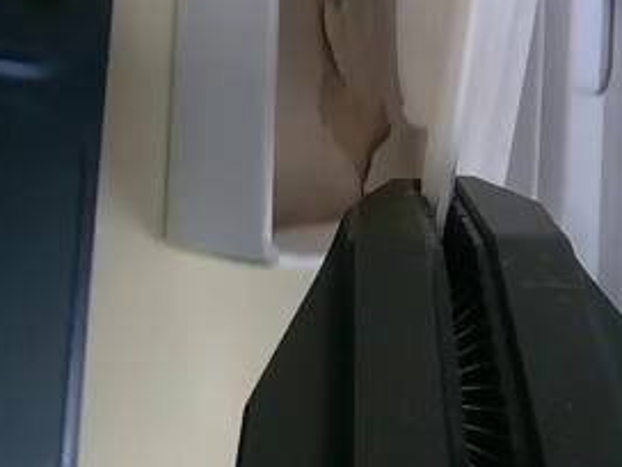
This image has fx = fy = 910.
Behind point <8, 40>, at a greater camera distance, sits point <94, 426>, by 1 inch.
The z-distance from the camera to point <122, 268> is 6 inches.
Point <99, 117> appears at a camera distance of 5 inches.
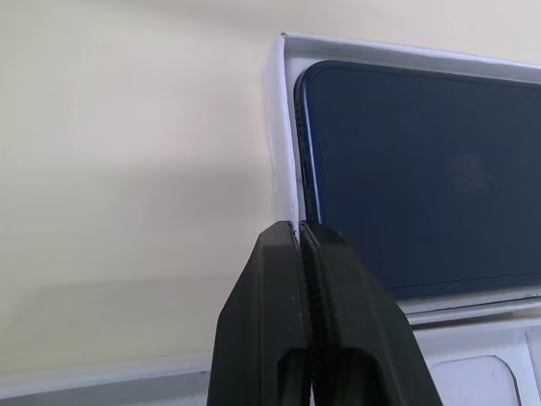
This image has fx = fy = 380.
The z-distance from the camera to point <94, 302> is 4 inches.
Point <392, 236> appears at a camera distance of 4 inches.
